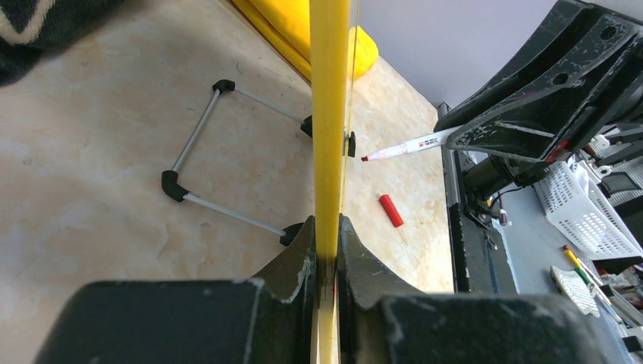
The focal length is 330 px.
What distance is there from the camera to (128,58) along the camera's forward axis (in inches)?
11.15

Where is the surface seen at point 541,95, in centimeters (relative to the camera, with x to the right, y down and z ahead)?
(14.2, -5.7, 21.5)

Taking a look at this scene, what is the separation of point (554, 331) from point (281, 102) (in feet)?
1.266

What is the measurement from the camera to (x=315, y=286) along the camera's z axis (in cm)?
11.1

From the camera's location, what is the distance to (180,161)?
25.7 cm

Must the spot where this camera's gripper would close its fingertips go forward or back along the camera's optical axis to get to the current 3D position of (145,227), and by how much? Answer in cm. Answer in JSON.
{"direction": "forward", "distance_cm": 6.6}

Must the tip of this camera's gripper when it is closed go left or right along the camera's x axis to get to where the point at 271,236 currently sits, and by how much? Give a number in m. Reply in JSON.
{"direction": "left", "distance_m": 0.047}

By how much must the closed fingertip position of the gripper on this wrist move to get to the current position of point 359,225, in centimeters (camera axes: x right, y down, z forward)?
(3.5, 2.8, 20.9)

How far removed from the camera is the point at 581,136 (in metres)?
0.235

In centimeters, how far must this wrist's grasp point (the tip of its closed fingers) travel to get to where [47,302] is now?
14.9

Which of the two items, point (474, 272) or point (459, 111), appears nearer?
point (459, 111)

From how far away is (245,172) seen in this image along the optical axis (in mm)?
295

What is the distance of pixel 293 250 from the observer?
0.351 ft

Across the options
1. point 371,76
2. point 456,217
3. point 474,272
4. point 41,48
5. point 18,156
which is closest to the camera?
point 18,156

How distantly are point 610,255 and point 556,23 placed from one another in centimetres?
96.2

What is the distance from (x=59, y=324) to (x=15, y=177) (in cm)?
21.7

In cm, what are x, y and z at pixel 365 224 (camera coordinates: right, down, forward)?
(4.2, 4.8, 36.5)

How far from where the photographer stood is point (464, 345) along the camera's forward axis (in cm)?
3.0

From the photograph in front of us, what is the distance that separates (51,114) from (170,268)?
0.427 feet

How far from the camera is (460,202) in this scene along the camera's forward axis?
0.542 metres

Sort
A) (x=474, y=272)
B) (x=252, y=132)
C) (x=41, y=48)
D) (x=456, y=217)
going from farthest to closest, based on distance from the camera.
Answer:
(x=456, y=217), (x=474, y=272), (x=252, y=132), (x=41, y=48)

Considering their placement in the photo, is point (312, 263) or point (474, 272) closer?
point (312, 263)

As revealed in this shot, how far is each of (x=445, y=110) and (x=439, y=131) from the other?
630mm

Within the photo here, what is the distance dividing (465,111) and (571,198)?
80.8cm

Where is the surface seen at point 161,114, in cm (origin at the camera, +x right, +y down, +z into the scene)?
(-13.8, -5.6, 27.3)

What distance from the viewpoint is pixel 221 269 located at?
23.2cm

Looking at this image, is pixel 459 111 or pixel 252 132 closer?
pixel 459 111
